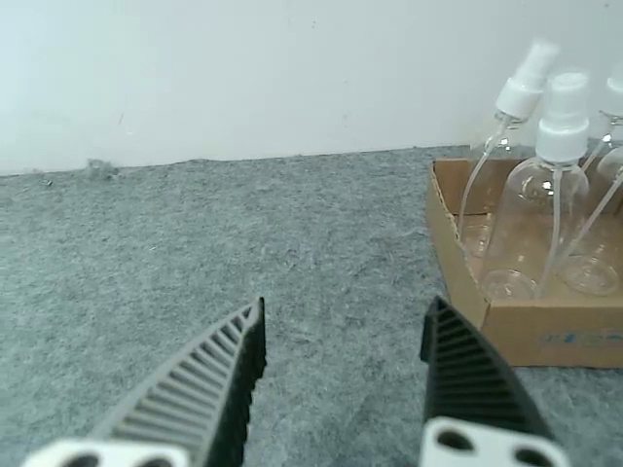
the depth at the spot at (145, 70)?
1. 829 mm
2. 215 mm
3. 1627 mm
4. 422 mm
4.
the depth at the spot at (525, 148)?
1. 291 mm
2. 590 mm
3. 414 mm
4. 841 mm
1.
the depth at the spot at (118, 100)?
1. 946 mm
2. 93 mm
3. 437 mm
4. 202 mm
3.
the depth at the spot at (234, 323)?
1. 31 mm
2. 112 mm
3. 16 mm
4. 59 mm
2.
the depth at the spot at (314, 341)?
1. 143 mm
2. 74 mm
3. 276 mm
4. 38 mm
3.
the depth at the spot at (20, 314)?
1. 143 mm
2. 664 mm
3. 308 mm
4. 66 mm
3.
